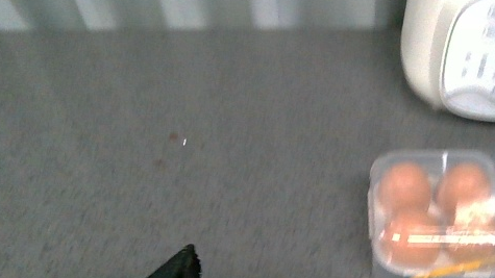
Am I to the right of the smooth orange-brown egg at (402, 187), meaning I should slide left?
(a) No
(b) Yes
(a) No
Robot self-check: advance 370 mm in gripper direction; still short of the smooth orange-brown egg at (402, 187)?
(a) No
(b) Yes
(a) No
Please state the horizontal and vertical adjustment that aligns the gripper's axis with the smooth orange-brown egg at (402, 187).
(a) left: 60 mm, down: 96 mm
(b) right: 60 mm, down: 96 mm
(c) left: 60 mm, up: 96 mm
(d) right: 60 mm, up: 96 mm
(b) right: 60 mm, down: 96 mm
